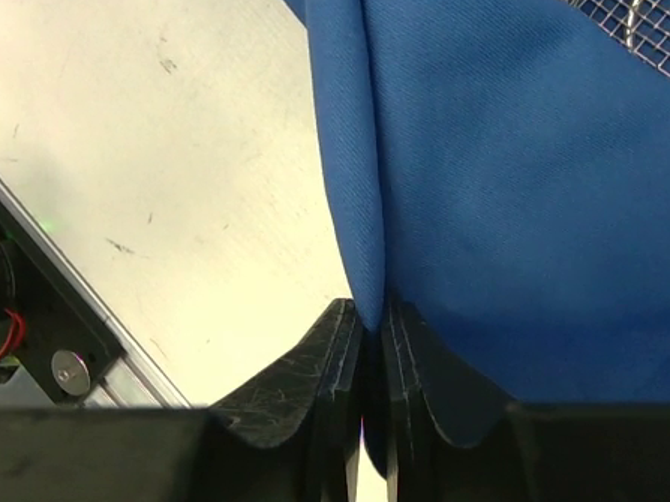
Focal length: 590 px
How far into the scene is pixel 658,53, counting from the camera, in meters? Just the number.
0.195
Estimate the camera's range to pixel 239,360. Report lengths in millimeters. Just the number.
316
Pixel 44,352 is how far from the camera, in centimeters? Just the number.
37.7
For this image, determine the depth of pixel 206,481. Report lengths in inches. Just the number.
1.5
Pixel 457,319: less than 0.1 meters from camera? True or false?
False
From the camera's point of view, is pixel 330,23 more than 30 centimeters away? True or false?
False
